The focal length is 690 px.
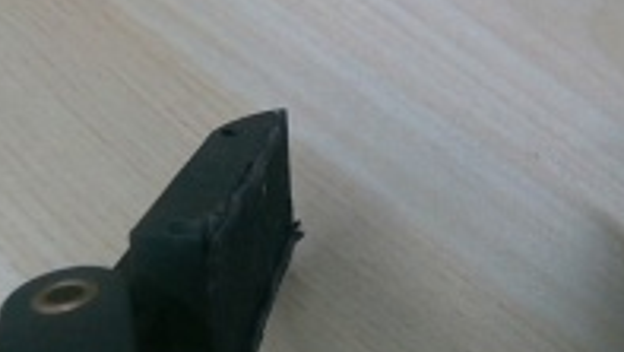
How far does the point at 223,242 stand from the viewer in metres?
0.070

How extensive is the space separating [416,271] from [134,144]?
5.5 cm

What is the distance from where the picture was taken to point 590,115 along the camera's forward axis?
0.389ft

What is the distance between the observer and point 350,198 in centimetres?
11.7

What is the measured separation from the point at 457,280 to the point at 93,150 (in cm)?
6.7

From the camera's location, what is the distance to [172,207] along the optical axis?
7.2 centimetres

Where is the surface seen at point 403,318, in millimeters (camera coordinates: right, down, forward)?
(14, 22, 108)

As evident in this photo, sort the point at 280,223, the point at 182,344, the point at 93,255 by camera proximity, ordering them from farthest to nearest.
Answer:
the point at 93,255
the point at 280,223
the point at 182,344

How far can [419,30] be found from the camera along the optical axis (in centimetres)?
13.1

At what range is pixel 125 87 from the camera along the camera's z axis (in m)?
0.133

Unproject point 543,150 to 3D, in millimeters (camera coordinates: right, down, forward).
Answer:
(41, -4, 117)

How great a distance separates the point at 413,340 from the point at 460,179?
28mm

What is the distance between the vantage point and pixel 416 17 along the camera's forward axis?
132 mm

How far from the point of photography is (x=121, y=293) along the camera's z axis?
67 millimetres

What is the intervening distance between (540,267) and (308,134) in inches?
1.80

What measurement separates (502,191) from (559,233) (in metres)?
0.012

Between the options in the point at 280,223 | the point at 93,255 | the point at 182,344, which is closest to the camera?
the point at 182,344

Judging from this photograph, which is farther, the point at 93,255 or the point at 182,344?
the point at 93,255

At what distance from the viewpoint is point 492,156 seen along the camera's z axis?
0.118 metres

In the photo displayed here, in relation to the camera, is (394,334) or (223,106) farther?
(223,106)

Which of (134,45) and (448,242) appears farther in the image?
(134,45)

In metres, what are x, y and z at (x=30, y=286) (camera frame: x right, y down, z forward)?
(-0.025, 0.010, 0.068)

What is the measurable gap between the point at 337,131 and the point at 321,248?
0.86 inches
